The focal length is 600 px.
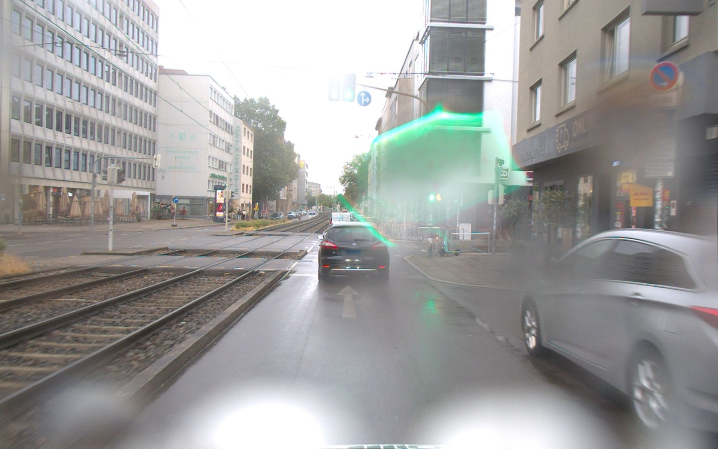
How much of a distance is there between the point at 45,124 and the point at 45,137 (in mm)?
1173

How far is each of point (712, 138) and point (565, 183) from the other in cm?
1036

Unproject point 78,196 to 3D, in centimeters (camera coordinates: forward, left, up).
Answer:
(6163, 2925, 231)

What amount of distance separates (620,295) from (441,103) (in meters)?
42.1

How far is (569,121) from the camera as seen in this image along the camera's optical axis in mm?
17938

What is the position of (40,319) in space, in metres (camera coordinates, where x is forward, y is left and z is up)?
(9.46, 5.09, -1.48)

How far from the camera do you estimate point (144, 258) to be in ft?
68.8

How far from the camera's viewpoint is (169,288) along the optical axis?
14212 mm

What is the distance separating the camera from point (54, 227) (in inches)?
1908

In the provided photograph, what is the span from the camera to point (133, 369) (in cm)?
592

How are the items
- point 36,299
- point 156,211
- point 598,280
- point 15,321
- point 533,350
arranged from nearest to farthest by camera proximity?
point 598,280 → point 533,350 → point 15,321 → point 36,299 → point 156,211

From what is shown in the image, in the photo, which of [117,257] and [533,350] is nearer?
[533,350]

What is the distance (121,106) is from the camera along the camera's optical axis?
239ft

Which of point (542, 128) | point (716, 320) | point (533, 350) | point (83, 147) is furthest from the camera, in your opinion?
point (83, 147)

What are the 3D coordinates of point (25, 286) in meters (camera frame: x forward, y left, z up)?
(13.67, 7.67, -1.41)

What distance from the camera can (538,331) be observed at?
709cm

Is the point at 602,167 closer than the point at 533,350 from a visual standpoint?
No

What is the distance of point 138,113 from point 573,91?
70.2 metres

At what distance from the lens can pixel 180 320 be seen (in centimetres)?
976

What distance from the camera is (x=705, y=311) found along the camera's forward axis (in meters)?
3.99

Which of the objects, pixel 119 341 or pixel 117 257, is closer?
pixel 119 341

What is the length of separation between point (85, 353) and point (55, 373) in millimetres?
998

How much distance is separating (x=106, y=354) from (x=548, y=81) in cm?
1783
